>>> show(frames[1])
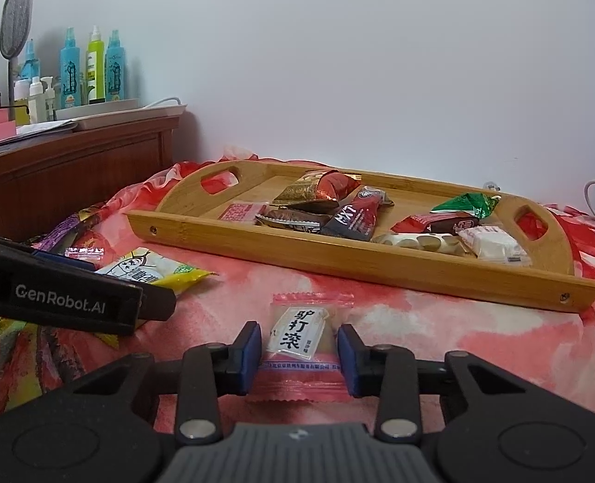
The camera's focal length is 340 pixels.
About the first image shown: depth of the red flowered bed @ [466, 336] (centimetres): 17.2
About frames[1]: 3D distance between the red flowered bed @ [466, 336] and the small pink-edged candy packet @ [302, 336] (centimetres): 10.1
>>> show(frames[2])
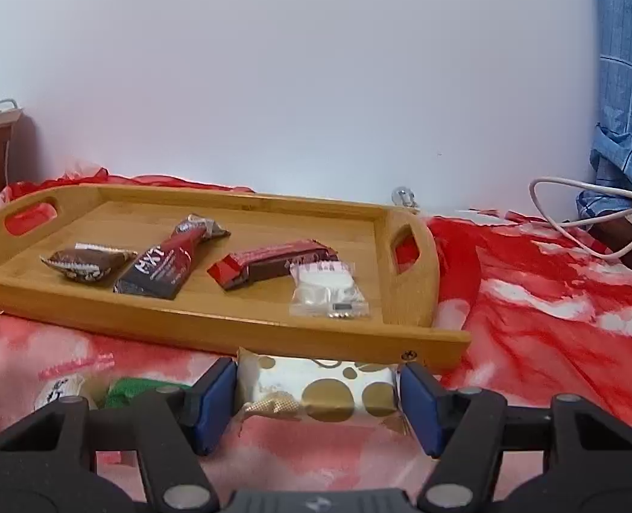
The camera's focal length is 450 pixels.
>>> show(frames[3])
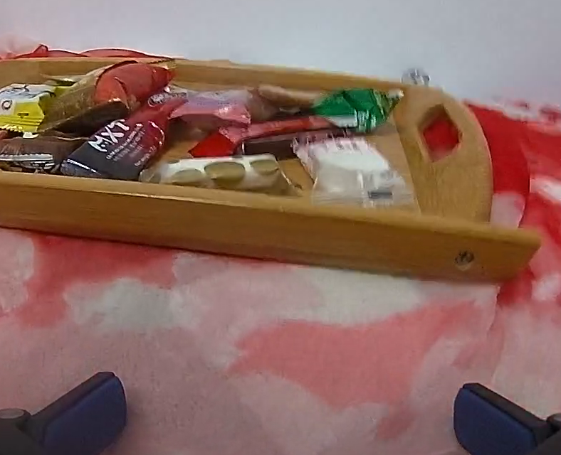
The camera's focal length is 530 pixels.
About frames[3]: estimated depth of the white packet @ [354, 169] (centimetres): 23.5
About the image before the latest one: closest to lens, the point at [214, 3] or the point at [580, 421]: point at [580, 421]
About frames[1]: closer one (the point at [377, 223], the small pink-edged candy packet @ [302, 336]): small pink-edged candy packet @ [302, 336]
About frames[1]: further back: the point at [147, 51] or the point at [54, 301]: point at [147, 51]
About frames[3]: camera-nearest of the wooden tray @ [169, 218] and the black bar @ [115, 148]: wooden tray
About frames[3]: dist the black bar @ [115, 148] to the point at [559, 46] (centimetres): 57.8
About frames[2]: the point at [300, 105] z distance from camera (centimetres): 62.4
